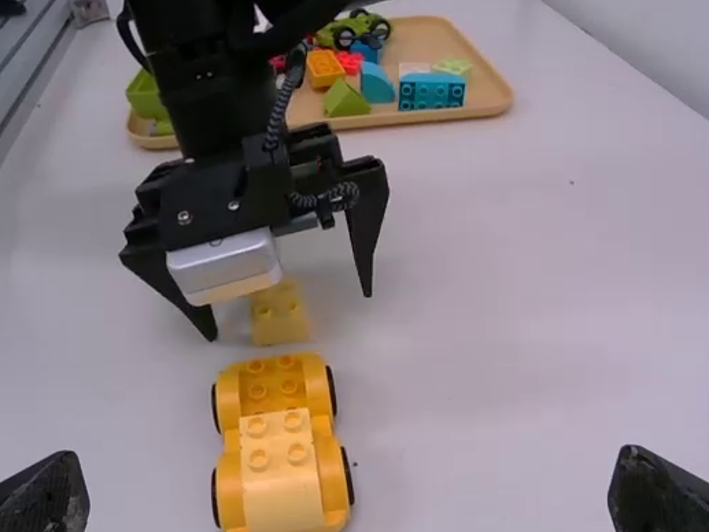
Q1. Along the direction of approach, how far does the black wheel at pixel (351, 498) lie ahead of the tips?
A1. 10.2cm.

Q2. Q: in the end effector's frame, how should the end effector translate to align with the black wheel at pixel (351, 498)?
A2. 0.1cm right / 11.8cm down.

